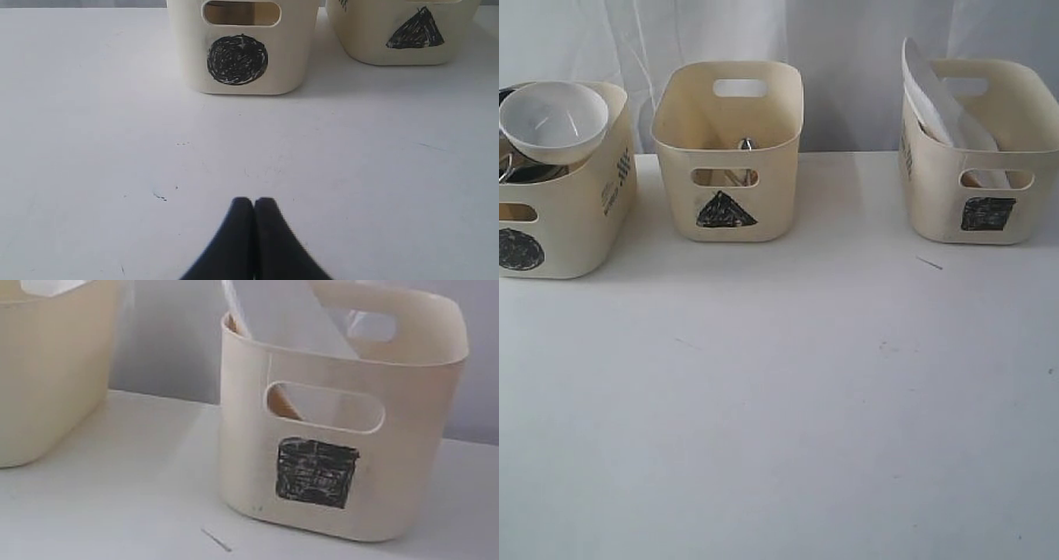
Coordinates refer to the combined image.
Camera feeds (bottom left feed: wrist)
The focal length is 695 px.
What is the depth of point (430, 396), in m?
0.44
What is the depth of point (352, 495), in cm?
48.9
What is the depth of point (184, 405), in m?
0.76
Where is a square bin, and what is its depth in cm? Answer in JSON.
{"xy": [404, 478], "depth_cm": 47.7}
